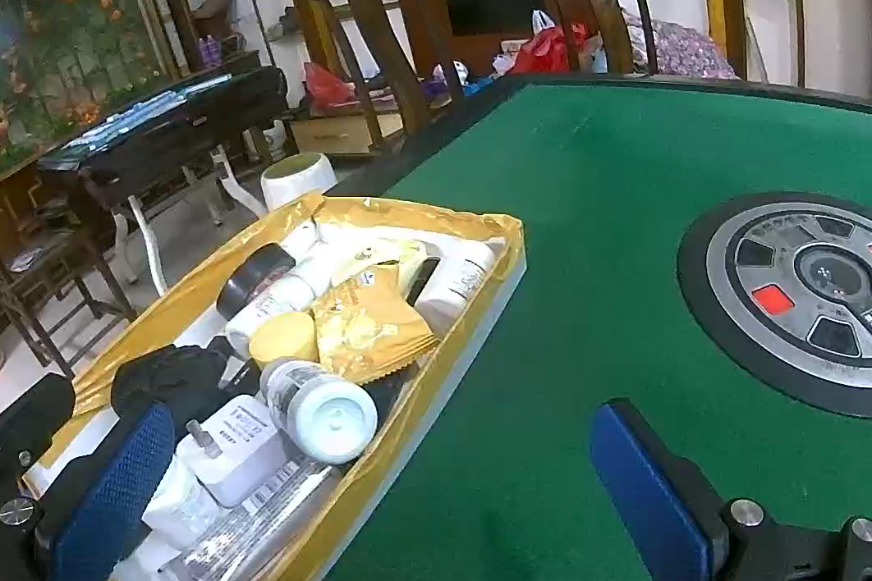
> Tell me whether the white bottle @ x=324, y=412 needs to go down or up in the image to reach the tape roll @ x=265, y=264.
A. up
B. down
A
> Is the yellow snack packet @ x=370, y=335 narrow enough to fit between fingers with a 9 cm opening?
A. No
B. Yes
B
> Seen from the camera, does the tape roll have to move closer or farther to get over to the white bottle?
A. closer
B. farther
A
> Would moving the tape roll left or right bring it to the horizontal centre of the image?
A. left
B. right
B
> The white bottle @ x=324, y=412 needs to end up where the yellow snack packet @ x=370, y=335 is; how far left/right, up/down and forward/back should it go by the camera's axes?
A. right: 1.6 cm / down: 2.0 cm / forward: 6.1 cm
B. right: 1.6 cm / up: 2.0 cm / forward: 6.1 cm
B
